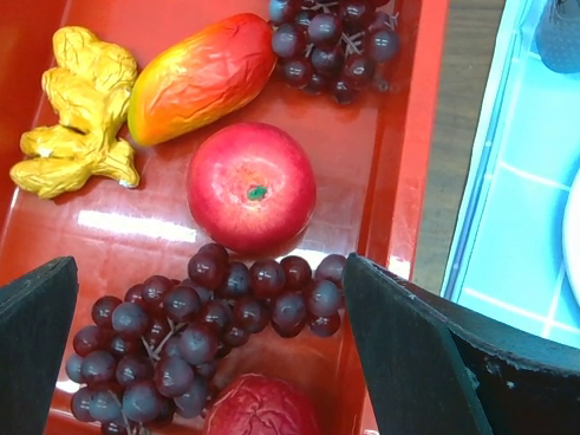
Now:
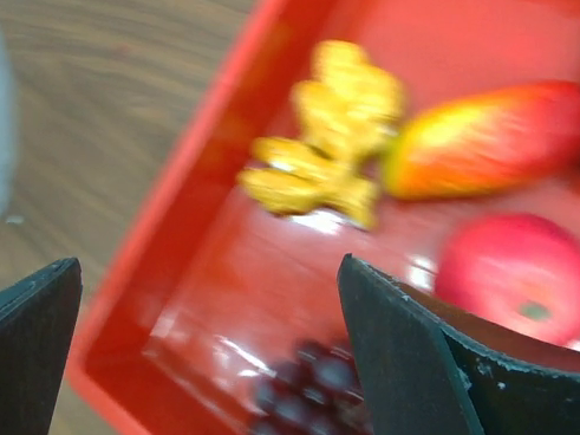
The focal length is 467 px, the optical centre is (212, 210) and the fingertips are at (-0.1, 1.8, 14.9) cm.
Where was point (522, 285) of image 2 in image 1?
[242, 175]
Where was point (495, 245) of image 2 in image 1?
[216, 150]
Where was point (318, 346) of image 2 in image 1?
[111, 300]
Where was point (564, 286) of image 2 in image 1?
[275, 166]
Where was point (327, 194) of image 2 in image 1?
[90, 164]
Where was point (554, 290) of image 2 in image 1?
[268, 171]
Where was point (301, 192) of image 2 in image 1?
[67, 169]
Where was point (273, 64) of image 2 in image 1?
[11, 60]
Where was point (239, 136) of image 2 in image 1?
out of view
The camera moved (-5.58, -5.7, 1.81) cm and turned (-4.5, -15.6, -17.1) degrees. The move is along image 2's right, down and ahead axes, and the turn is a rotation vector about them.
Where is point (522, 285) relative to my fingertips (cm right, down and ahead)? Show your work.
Same point in image 1: (242, 175)
Lens distortion: small
With the camera's turn undone = (242, 175) rotated by (4.5, 15.6, 17.1) degrees = (390, 166)
Shift in x = 390 − 522 = -132 px
Pixels from centre = 390 − 212 = 178 px
Depth = (focal length × move right − pixels from centre × move ahead) ÷ shift = (467 × (-5.58) − 178 × 1.81) ÷ (-132) = (-2605.86 − 322.18) ÷ (-132) = -2928.04 ÷ (-132) = 22.2 cm
Right of the camera ≈ 14.9 cm
Down from the camera ≈ 3.6 cm
Offset = (right, down, depth) − fingertips = (14.9, 3.6, 22.2) − (-0.1, 1.8, 14.9) = (15.0, 1.8, 7.3) cm
Would the fingertips close on that exact spot? no
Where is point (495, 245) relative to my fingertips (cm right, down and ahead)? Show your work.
Same point in image 1: (216, 150)
Lens distortion: small
With the camera's turn undone = (216, 150) rotated by (4.5, 15.6, 17.1) degrees = (370, 133)
Shift in x = 370 − 495 = -125 px
Pixels from centre = 370 − 212 = 158 px
Depth = (focal length × move right − pixels from centre × move ahead) ÷ shift = (467 × (-5.58) − 158 × 1.81) ÷ (-125) = (-2605.86 − 285.98) ÷ (-125) = -2891.84 ÷ (-125) = 23.1 cm
Right of the camera ≈ 14.2 cm
Down from the camera ≈ 1.7 cm
Offset = (right, down, depth) − fingertips = (14.2, 1.7, 23.1) − (-0.1, 1.8, 14.9) = (14.3, -0.1, 8.2) cm
Would the fingertips close on that exact spot? no
